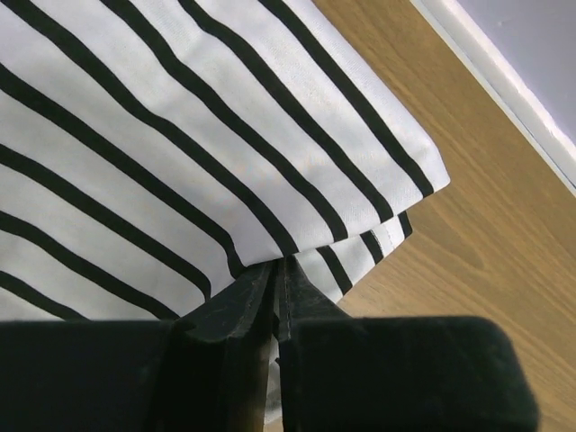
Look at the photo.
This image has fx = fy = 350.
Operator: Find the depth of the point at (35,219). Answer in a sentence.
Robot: Along the camera's viewing axis, the point at (35,219) is 11.6 centimetres out.
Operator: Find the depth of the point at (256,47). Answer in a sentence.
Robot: Along the camera's viewing axis, the point at (256,47) is 11.9 centimetres out.
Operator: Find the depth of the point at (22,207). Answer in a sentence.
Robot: Along the camera's viewing axis, the point at (22,207) is 11.4 centimetres out.
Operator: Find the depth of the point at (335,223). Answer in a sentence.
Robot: Along the camera's viewing axis, the point at (335,223) is 13.2 centimetres out.
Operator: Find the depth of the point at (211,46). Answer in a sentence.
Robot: Along the camera's viewing axis, the point at (211,46) is 11.7 centimetres out.
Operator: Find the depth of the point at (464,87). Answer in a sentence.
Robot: Along the camera's viewing axis, the point at (464,87) is 17.3 centimetres out.
